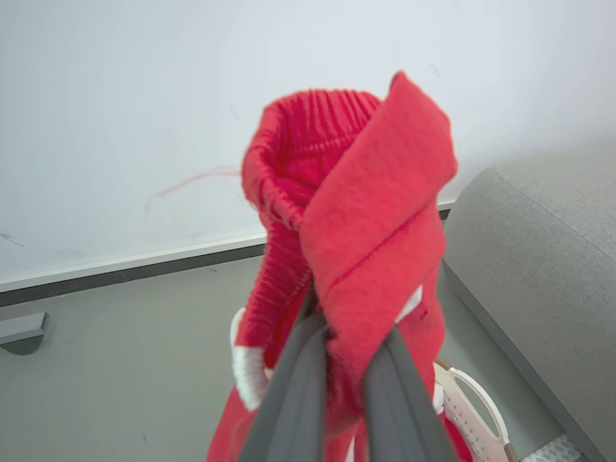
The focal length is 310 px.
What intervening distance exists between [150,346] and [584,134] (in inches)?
52.87

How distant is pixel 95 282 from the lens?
2.471 ft

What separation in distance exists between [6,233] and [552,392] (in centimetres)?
104.8

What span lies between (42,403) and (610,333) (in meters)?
0.92

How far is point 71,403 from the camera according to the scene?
1.850 ft

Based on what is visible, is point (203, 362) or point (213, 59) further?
point (203, 362)

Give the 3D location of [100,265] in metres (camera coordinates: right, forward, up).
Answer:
(-0.463, 0.730, -0.078)

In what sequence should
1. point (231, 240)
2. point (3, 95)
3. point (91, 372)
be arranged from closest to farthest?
1. point (3, 95)
2. point (91, 372)
3. point (231, 240)

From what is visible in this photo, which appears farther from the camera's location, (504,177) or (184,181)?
(184,181)

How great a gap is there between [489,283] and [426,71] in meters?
0.46

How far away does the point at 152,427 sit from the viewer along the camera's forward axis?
532mm

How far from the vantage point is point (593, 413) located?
394 mm

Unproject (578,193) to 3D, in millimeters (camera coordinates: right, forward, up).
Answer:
(433, 458, 62)

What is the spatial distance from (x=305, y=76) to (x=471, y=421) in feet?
2.13

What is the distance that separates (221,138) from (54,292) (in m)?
0.53

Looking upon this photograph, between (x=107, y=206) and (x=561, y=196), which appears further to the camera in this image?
(x=107, y=206)

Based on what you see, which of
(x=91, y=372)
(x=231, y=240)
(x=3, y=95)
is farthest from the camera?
(x=231, y=240)

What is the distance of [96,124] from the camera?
56.9 cm

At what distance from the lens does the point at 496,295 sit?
0.54 meters

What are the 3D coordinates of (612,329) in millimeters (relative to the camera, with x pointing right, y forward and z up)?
(402, 362, -130)

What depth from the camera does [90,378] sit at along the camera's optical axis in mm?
598

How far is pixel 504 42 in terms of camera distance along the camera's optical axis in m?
0.66

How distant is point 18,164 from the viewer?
0.57m
